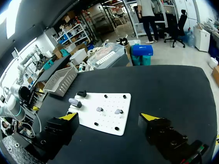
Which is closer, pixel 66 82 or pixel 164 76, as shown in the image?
pixel 164 76

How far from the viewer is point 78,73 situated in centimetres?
61.8

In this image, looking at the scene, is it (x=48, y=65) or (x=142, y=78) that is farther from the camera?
(x=48, y=65)

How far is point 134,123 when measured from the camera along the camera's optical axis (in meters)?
0.228

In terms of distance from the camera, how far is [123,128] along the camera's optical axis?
224 mm

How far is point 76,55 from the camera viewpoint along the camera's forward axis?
5.617 ft

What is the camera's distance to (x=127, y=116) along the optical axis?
9.82 inches

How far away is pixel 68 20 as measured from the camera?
248.4 centimetres

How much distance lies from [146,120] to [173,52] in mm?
2149

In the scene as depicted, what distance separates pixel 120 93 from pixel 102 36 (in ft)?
16.459

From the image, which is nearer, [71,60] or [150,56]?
[150,56]

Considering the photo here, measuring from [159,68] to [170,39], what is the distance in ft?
7.736

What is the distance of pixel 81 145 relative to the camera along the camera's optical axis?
8.98 inches

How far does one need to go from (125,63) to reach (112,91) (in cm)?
57.1

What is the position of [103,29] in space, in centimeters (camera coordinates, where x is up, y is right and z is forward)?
(355.7, -37.5, 472.5)

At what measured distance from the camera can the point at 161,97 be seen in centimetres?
24.5

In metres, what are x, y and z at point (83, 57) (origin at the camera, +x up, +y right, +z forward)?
(0.582, -0.618, 1.811)

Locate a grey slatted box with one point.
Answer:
(61, 80)
